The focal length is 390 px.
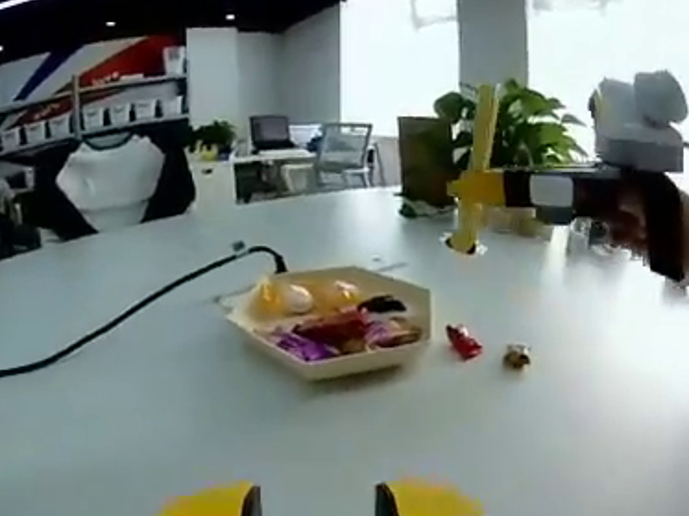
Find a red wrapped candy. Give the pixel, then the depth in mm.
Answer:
(464,339), 371 mm

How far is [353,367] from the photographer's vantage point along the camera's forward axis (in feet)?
1.04

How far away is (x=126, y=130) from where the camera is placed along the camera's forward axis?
3943 mm

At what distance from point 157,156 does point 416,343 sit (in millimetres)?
971

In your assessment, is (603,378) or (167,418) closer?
(167,418)

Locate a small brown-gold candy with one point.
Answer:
(516, 357)

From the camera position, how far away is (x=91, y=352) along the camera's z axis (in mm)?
349

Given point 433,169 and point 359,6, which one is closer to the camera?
point 433,169

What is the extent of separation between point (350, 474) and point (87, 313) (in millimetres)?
414

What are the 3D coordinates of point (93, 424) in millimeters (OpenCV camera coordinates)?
(-206, 130, 248)

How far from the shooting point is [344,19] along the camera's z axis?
376.2 cm

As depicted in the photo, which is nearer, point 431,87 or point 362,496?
point 362,496

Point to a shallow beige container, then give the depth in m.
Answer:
[270,335], 0.357 m

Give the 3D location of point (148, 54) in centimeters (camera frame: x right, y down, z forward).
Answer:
(-239.6, -269.1, 401.5)

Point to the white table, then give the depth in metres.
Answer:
[52,483], 0.182 metres

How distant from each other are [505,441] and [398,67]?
11.948 ft

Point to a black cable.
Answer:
[89,337]

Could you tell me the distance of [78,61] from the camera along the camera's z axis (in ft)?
11.72

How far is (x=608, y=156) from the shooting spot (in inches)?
8.39

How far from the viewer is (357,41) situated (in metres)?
3.68

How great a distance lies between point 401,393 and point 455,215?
74.5cm

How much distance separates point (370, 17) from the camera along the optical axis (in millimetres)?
3446
